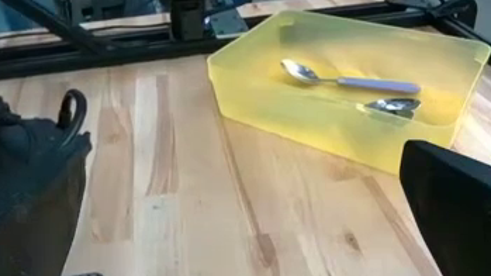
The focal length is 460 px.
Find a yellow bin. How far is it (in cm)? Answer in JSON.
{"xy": [320, 114], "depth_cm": 43.4}
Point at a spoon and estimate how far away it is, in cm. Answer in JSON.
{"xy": [301, 72], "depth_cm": 56.8}
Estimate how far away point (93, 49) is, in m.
0.655
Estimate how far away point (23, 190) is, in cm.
8.0
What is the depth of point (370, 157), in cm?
42.4
